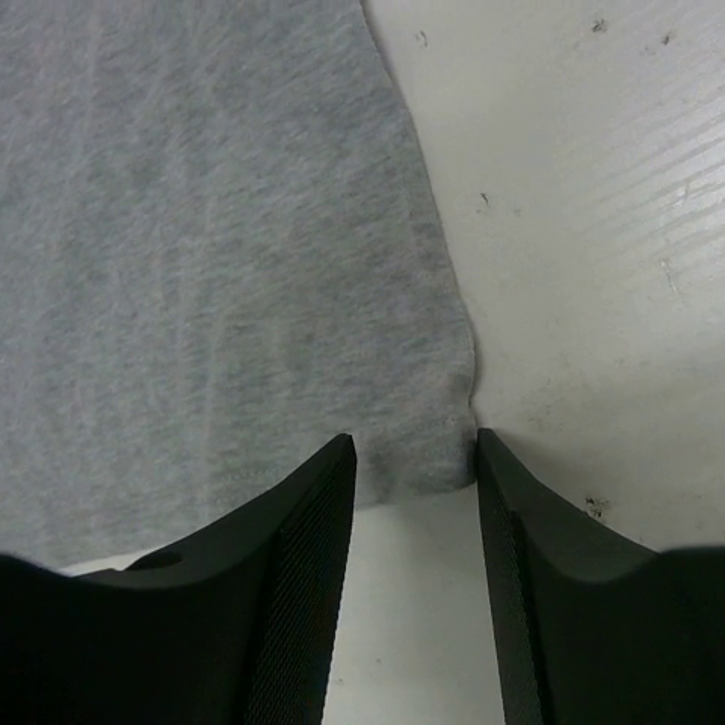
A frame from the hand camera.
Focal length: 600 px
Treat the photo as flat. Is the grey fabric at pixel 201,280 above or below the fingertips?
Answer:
Above
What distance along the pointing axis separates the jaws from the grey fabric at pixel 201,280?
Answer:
71 mm
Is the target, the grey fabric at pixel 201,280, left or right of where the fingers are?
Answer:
Left
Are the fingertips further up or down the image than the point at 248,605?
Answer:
Up
